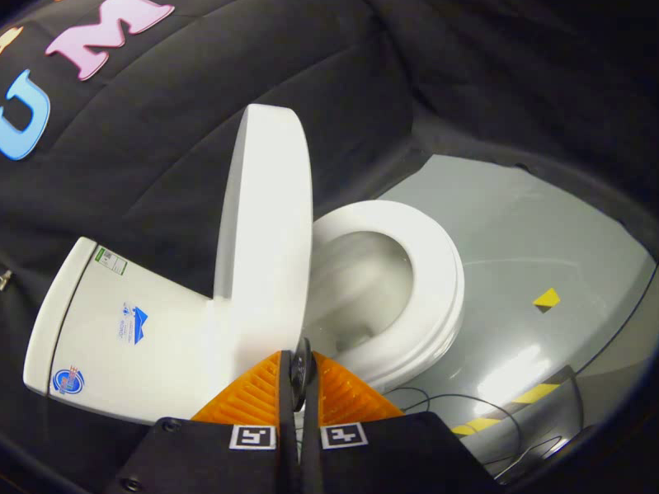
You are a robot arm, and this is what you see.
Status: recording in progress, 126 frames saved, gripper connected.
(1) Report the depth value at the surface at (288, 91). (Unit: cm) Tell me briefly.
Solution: Roughly 63.2 centimeters from the viewpoint.
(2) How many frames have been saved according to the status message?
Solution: 126 frames
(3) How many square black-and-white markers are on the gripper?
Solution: Two
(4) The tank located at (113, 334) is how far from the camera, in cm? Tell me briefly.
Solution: Estimated at 28.8 centimeters.
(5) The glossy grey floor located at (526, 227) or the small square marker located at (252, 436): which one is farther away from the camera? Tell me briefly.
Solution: The glossy grey floor sits farther back.
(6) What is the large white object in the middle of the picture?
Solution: A toilet
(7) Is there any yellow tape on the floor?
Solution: Yes, there is.
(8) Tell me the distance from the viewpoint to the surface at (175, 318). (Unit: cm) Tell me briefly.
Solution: The camera is 41.8 centimeters from the surface at (175, 318).
